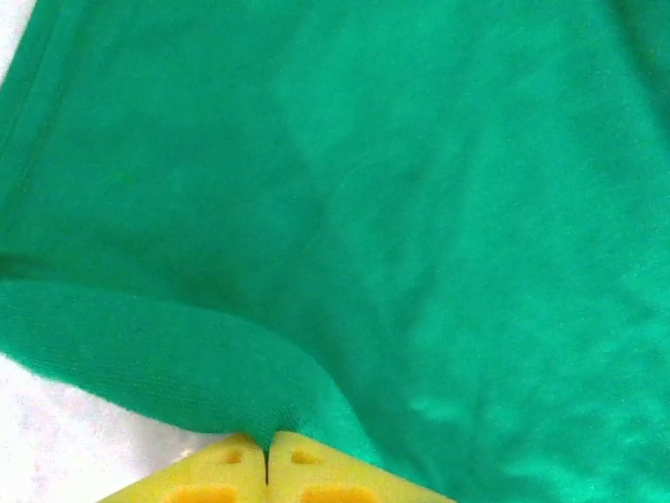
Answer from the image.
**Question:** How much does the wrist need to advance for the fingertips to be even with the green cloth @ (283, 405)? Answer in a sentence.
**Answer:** To be level with the green cloth @ (283, 405), the gripper must still advance 1.6 cm.

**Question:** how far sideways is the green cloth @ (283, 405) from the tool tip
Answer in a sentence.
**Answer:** The lateral move that lines the hand up with the green cloth @ (283, 405) is 0.4 cm right.

